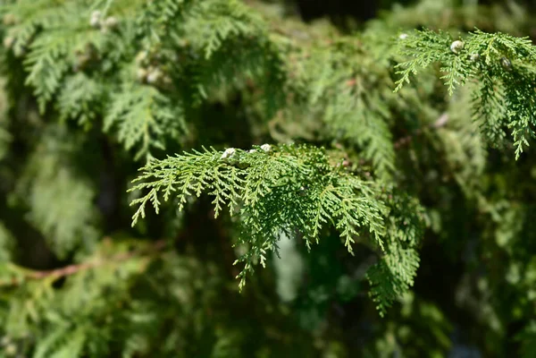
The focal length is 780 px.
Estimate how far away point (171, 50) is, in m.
0.696
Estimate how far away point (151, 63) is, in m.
0.683
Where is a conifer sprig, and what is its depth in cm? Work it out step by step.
Position in the image: (288, 203)
Endpoints: (149, 163), (417, 241)
Apparent span = √((417 − 149)² + (241 − 163)²) = 279 px
True span ≈ 19.0 cm
Distance from the camera = focal length × true span / apparent span = 780 × 19.0 / 279 = 53.1 cm
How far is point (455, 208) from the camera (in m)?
0.744
